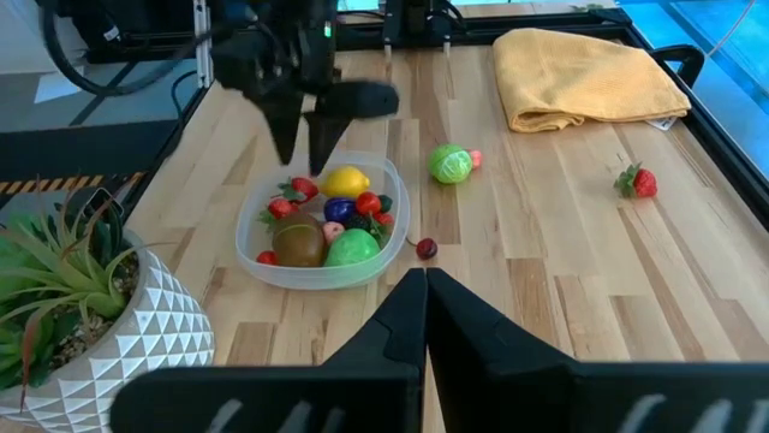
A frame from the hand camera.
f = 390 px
Query: If the green ball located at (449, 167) were packed so it is in the same image column as the strawberry located at (633, 184), would that mean pushing it left?
Result: No
Query: To group a napkin with the yellow cloth located at (572, 77), which side of the photo, right or left, should it be placed on?
Result: Right
Query: If the green ball were shoved sideways into the strawberry located at (633, 184), which side of the green ball would take the hit, right or left, as the camera sees it?
Result: Right
